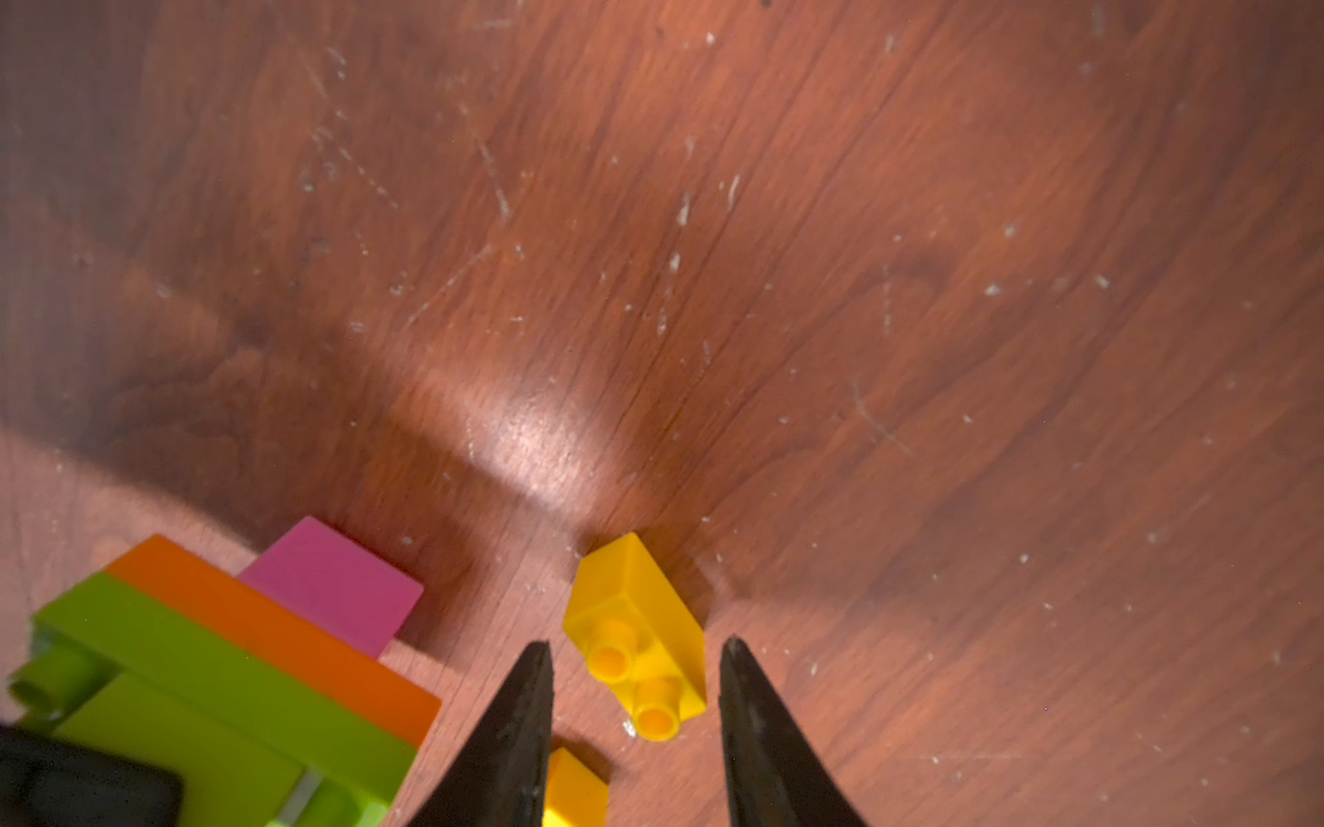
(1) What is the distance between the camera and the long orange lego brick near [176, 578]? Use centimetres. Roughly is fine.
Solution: Approx. 9 centimetres
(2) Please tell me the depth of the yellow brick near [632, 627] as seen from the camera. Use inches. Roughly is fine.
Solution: Approx. 3 inches
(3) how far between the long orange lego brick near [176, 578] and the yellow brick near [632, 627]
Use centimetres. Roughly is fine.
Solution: Approx. 8 centimetres
